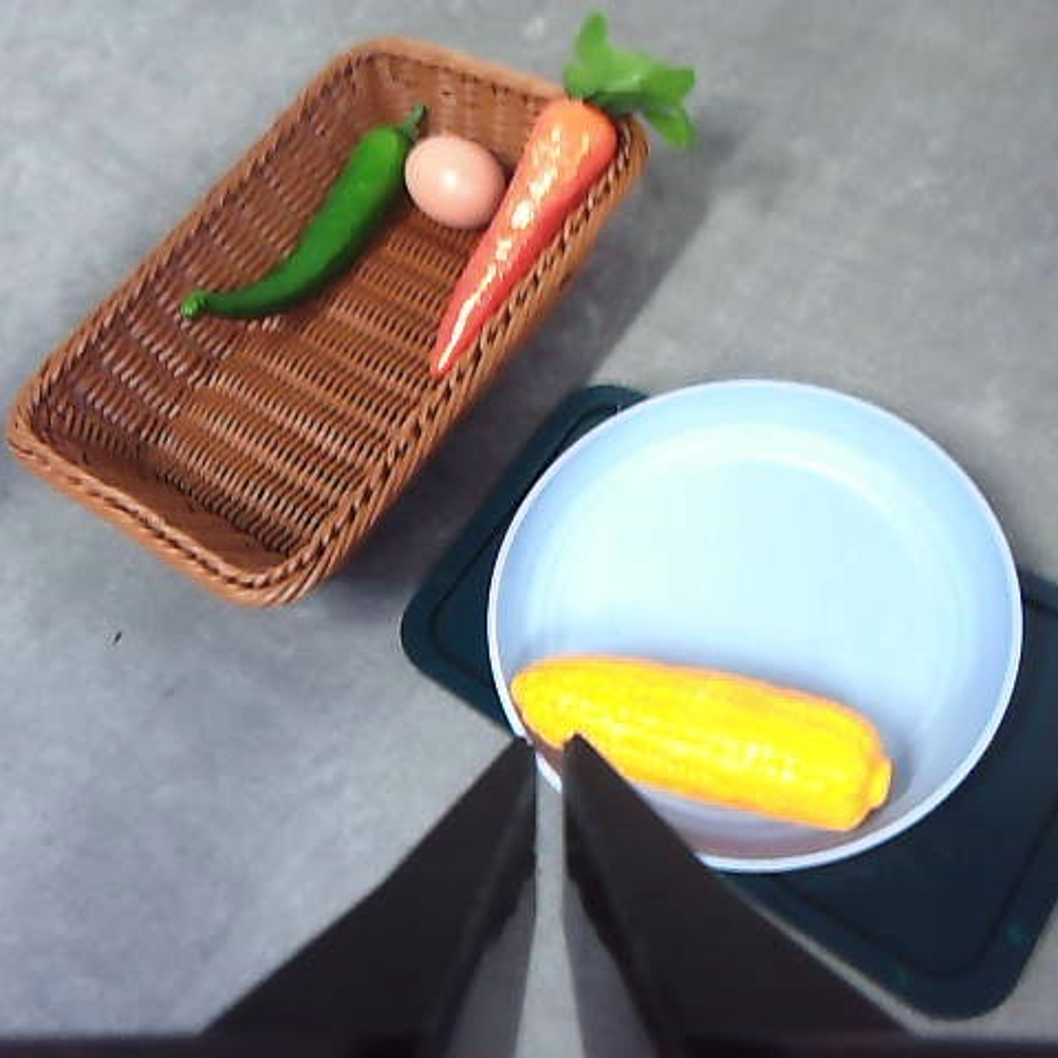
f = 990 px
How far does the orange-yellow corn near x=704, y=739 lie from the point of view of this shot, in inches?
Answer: It's roughly 13.5 inches from the lens.
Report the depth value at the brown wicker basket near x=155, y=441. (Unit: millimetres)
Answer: Somewhere near 506 millimetres.
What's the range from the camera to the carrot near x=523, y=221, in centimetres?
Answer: 44.8 centimetres from the camera.
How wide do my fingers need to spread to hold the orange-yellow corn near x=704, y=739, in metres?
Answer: Around 0.046 metres, I'd say.
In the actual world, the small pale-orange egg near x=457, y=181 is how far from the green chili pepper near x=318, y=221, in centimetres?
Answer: About 7.8 centimetres.
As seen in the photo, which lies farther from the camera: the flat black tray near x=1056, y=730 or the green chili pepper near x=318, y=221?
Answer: The green chili pepper.
